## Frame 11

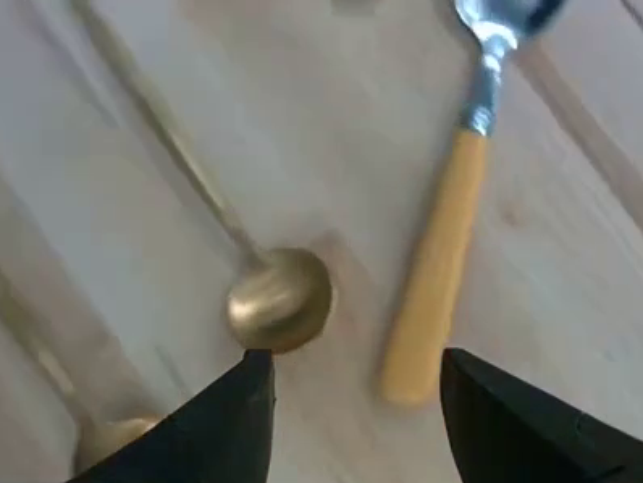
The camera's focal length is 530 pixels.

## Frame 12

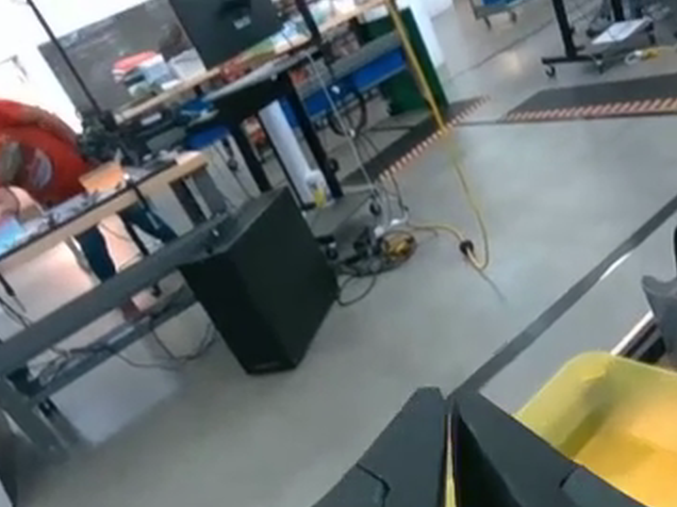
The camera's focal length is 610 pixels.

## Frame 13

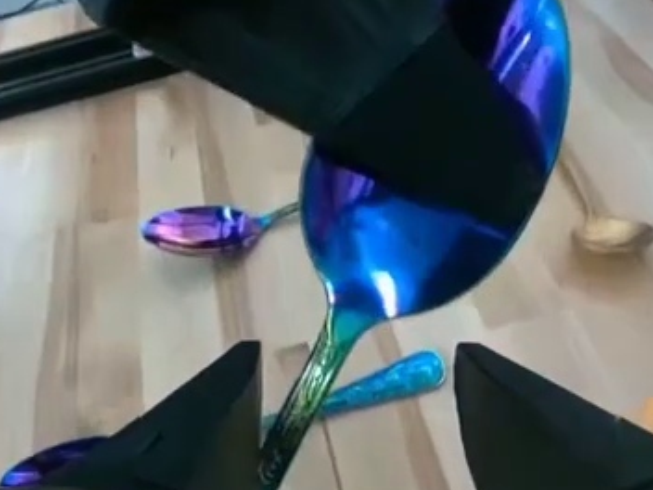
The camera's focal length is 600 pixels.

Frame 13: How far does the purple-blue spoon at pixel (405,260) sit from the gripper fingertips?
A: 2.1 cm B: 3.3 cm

A

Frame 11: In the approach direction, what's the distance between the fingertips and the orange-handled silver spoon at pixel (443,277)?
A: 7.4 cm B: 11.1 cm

A

